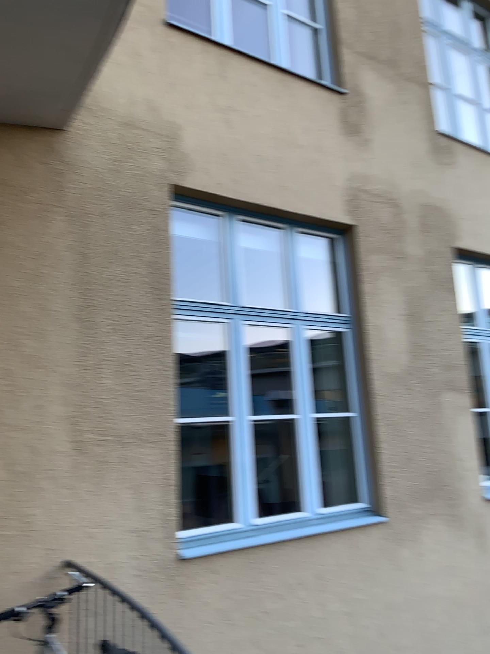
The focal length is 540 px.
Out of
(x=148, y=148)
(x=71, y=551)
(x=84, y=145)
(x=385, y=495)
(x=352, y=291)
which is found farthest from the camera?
(x=352, y=291)

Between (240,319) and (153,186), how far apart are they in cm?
115

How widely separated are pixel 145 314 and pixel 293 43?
2.92m

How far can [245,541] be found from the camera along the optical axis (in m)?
3.64

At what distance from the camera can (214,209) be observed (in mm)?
4090

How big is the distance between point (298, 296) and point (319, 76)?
2030mm

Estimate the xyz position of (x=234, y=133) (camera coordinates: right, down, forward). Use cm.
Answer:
(-7, -146, 426)

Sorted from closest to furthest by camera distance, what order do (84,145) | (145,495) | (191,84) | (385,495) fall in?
1. (145,495)
2. (84,145)
3. (191,84)
4. (385,495)

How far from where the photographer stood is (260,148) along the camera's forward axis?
4371mm

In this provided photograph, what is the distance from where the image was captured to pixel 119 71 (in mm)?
3791

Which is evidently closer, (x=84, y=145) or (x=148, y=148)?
(x=84, y=145)

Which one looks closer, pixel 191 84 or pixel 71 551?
pixel 71 551

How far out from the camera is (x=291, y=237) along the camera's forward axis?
179 inches

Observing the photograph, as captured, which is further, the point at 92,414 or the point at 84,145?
the point at 84,145

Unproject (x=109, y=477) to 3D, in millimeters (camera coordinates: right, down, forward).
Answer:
(-792, 931, 3209)

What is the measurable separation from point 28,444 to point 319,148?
3343mm

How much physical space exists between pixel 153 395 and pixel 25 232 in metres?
1.25

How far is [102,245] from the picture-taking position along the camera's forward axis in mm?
3475

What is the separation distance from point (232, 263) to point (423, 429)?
223 cm

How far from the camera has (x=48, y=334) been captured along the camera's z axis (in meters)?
3.18

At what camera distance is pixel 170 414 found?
3494 millimetres

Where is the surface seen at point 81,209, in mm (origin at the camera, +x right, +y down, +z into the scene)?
(-1029, -700, 3447)

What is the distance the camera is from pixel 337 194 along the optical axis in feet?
15.6
